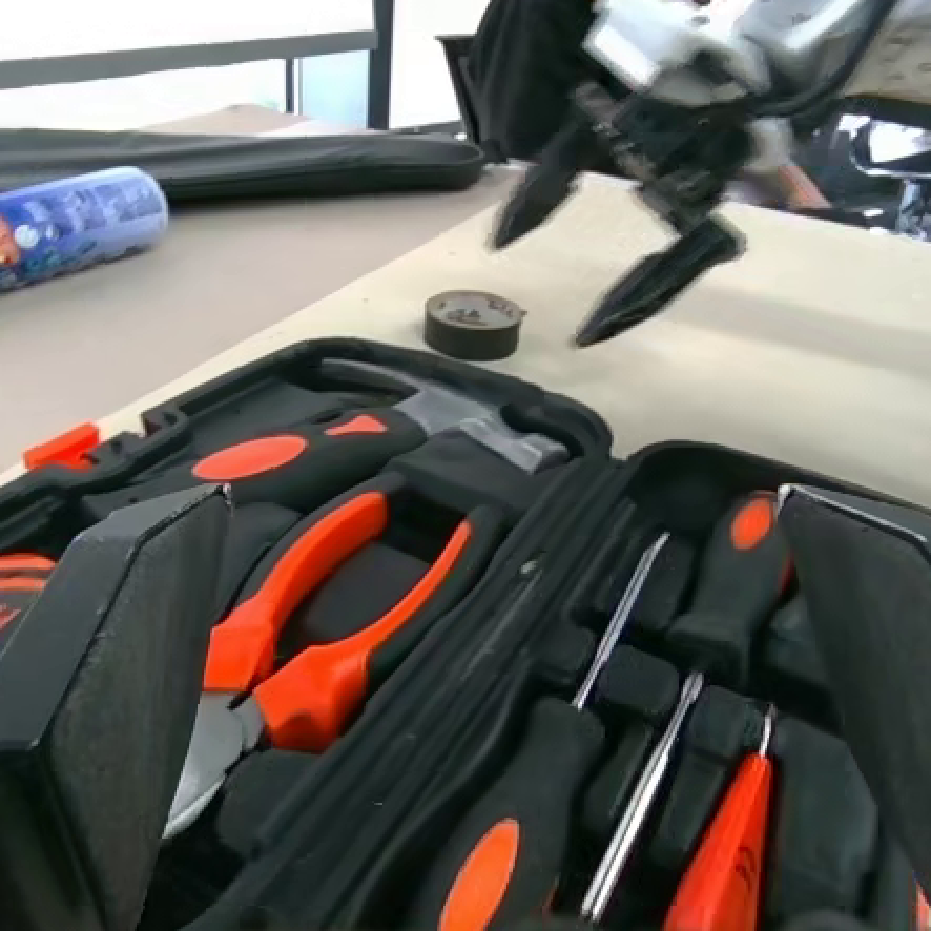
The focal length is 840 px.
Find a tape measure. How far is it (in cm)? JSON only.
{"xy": [471, 322], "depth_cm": 42.3}
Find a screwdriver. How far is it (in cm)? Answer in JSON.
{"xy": [494, 877], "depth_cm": 15.8}
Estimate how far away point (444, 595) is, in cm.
22.2
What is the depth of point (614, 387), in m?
0.397
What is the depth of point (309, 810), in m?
0.165
